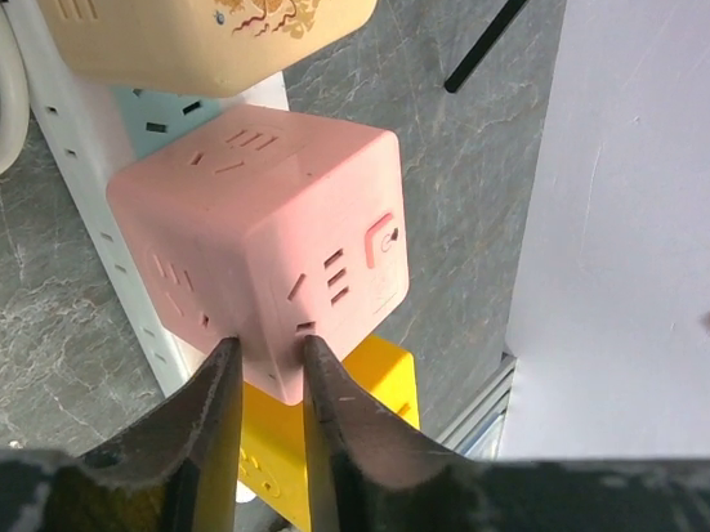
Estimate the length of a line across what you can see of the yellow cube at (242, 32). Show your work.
True size: about 6.8 cm
Opposite edges: (52, 32), (349, 32)
Size in the image = 349 - 52 = 297 px
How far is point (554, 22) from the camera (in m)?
0.43
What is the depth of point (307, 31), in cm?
11.4
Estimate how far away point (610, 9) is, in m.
0.45
